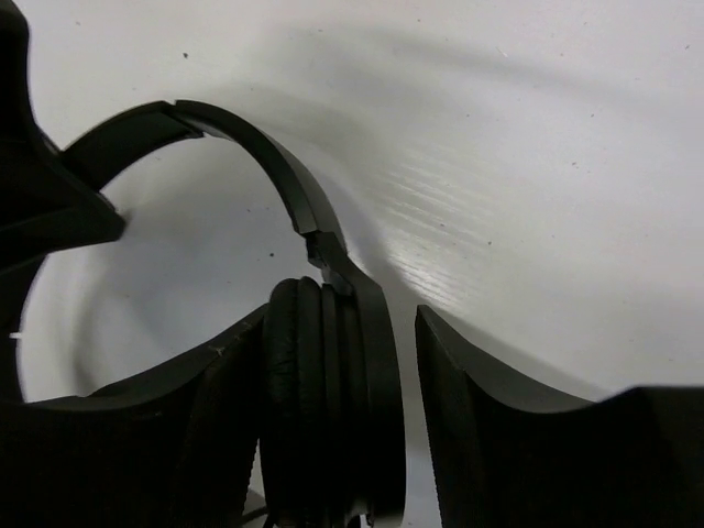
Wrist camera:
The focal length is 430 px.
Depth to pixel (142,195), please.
about 0.21 metres
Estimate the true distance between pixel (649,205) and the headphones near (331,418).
about 0.13 metres
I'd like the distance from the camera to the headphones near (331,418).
about 0.10 metres
